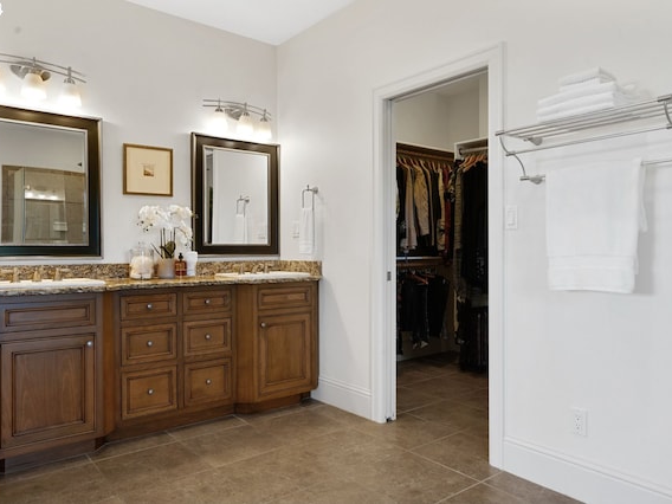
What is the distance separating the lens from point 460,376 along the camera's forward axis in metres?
4.46

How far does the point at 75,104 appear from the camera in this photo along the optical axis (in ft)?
10.7

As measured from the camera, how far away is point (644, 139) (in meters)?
2.10

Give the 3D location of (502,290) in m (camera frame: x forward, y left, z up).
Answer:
(2.62, -0.83, -0.19)

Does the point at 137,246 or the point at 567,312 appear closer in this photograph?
the point at 567,312

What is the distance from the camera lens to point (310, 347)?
12.2 ft

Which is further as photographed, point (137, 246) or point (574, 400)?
point (137, 246)

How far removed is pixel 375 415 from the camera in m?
3.34

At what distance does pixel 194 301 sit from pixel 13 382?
1049mm

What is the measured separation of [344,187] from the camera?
11.8ft

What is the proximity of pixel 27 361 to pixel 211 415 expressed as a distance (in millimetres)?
1189

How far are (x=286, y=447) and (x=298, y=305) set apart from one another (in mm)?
1037

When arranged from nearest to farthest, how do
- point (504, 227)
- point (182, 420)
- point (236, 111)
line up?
point (504, 227) → point (182, 420) → point (236, 111)

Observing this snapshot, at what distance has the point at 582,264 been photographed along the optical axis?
2.17m

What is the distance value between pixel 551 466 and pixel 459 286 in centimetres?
210

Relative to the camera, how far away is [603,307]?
2.23m

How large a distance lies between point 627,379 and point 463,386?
2076 millimetres

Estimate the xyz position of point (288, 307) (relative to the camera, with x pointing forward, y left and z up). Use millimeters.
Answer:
(3589, 330, -378)

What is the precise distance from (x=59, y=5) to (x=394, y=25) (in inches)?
82.9

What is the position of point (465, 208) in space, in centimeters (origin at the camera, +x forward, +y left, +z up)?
(430, -106, 35)

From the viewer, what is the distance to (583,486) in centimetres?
229

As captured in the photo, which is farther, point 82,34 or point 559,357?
point 82,34

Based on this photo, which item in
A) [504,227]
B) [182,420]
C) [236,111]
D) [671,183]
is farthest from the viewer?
[236,111]
